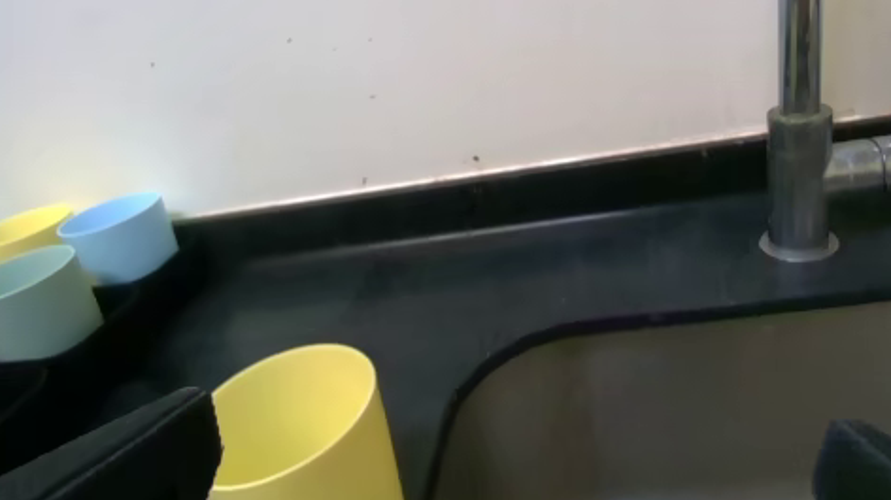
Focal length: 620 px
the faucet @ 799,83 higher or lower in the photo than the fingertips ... higher
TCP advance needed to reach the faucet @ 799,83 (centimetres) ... 29.5
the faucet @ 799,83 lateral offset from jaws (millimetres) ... 163 to the right
